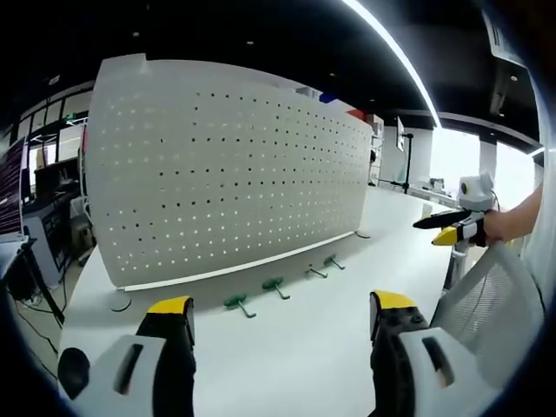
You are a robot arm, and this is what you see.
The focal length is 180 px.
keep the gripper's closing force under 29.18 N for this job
Q1. For my depth test, please say which of the pegboard at (226, 174) and point (393, 320) is the farther object.
A1. the pegboard at (226, 174)

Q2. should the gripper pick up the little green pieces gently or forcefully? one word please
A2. gently

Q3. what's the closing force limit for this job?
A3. the closing force has to stay under 29.18 N.

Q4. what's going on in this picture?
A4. two yellow-tipped grippers face a white board full of holes standing on a white table, with a few small green pieces lying in front and someone's hand holding another gripper-like device on the right.

Q5. how far away is point (200, 211) from the pegboard at (226, 174)
A5. about 78 mm

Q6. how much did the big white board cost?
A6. i can't tell its price from a photo.

